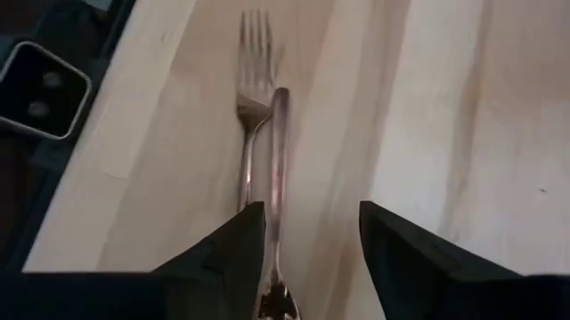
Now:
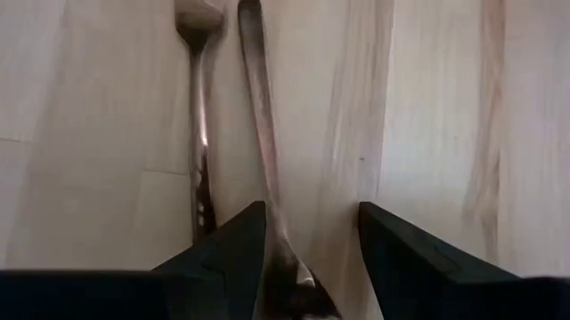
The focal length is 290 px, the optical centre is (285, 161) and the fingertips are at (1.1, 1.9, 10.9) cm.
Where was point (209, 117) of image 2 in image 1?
[252, 177]
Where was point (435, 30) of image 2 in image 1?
[419, 129]
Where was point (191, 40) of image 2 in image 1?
[246, 123]
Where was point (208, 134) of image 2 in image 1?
[250, 188]
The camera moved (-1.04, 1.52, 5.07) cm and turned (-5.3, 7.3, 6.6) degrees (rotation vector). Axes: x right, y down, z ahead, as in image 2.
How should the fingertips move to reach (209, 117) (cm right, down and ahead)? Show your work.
In image 1: (252, 177)
Lens distortion: small
With the camera's turn undone = (252, 177) rotated by (5.3, -7.3, -6.6) degrees = (215, 156)
Parallax in y = 156 - 117 = 39 px
Pixels from centre = 156 - 161 = -5 px
Depth = (focal length * move down - pixels from centre * move ahead) / parallax = (290 * 1.52 - (-5) * 5.07) / 39 = (440.8 - (-25.35)) / 39 = 466.15 / 39 = 12.0 cm
Right of the camera = (x - centre x) * depth / focal length = (209 - 285) * 12.0 / 290 = -3.1 cm
Down from the camera = (y - centre y) * depth / focal length = (117 - 161) * 12.0 / 290 = -1.8 cm
Offset = (right, down, depth) - fingertips = (-3.1, -1.8, 12.0) - (1.1, 1.9, 10.9) = (-4.2, -3.7, 1.1) cm
Between the fingers? no
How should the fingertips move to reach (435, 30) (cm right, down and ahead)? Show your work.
In image 1: (419, 129)
Lens distortion: small
With the camera's turn undone = (419, 129) rotated by (5.3, -7.3, -6.6) degrees = (372, 91)
Parallax in x = 372 - 435 = -63 px
Pixels from centre = 372 - 285 = 87 px
Depth = (focal length * move right - pixels from centre * move ahead) / parallax = (290 * (-1.04) - 87 * 5.07) / (-63) = (-301.6 - 441.09) / (-63) = -742.69 / (-63) = 11.8 cm
Right of the camera = (x - centre x) * depth / focal length = (435 - 285) * 11.8 / 290 = 6.1 cm
Down from the camera = (y - centre y) * depth / focal length = (30 - 161) * 11.8 / 290 = -5.3 cm
Offset = (right, down, depth) - fingertips = (6.1, -5.3, 11.8) - (1.1, 1.9, 10.9) = (5.0, -7.2, 0.9) cm
Between the fingers? no
